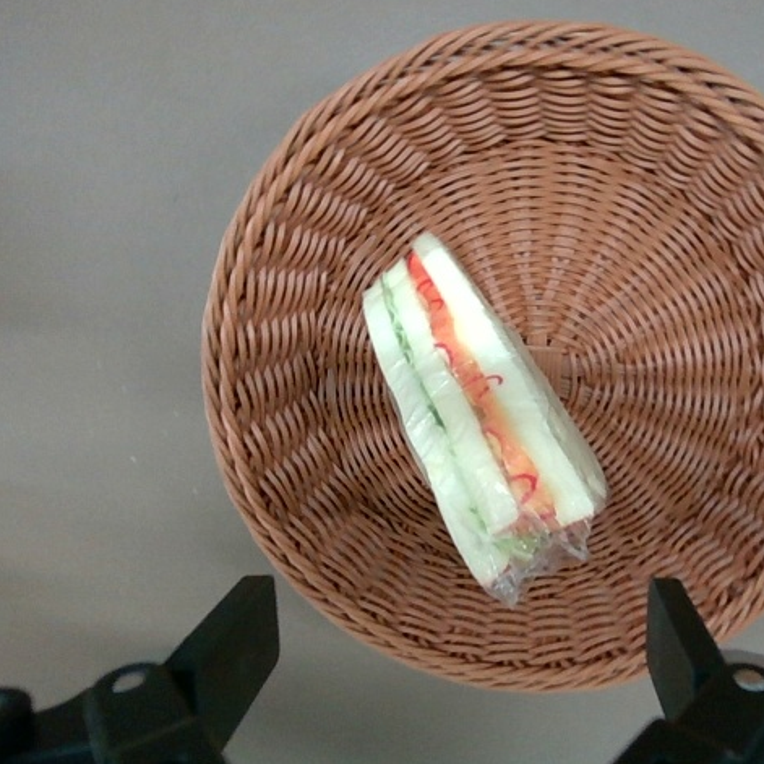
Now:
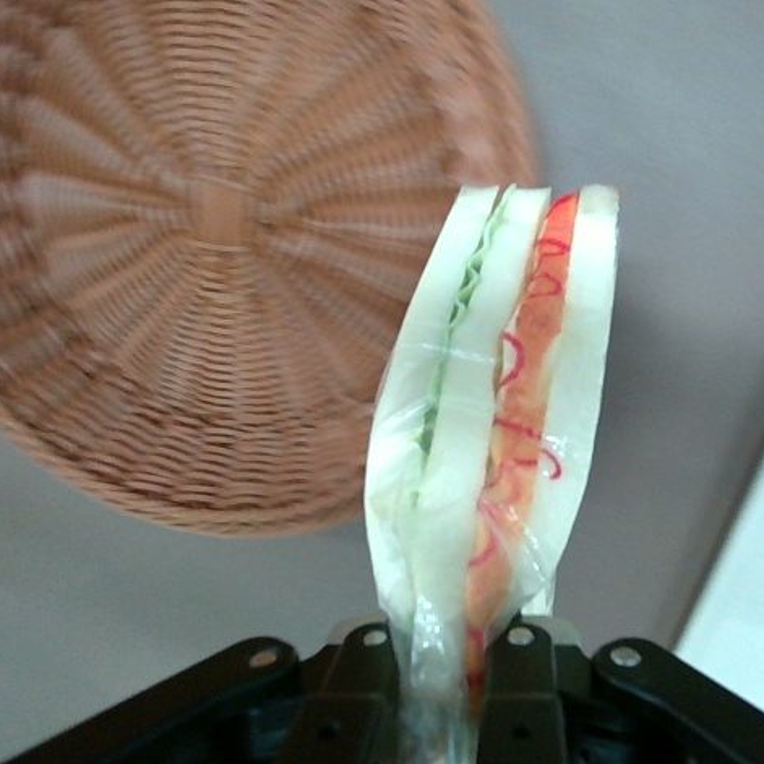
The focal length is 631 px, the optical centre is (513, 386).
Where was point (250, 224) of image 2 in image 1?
[564, 381]
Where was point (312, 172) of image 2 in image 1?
[619, 322]
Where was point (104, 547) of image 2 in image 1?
[405, 720]
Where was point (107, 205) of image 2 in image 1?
hidden
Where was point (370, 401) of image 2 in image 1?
[692, 522]
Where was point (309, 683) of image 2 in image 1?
on the gripper
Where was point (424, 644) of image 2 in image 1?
moved
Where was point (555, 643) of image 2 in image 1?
on the gripper
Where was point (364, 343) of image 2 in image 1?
[680, 468]
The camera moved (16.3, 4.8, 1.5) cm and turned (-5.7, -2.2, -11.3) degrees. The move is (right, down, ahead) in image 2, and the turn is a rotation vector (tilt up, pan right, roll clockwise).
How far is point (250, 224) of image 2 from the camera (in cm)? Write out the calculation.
In image 1: (564, 381)
Lens distortion: small
Without the rotation = (564, 381) rotated by (5.7, 2.2, 11.3) degrees = (595, 331)
Parallax in x = 595 - 250 = 345 px
Pixels from centre = 595 - 513 = 82 px
Depth = (focal length × move right - pixels from centre × move ahead) / parallax = (631 × 16.3 - 82 × 1.5) / 345 = (10285.3 - 123) / 345 = 10162.3 / 345 = 29.5 cm
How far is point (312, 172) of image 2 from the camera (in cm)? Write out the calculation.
In image 1: (619, 322)
Lens distortion: small
Without the rotation = (619, 322) rotated by (5.7, 2.2, 11.3) degrees = (663, 282)
Parallax in x = 663 - 312 = 351 px
Pixels from centre = 663 - 513 = 150 px
Depth = (focal length × move right - pixels from centre × move ahead) / parallax = (631 × 16.3 - 150 × 1.5) / 351 = (10285.3 - 225) / 351 = 10060.3 / 351 = 28.7 cm
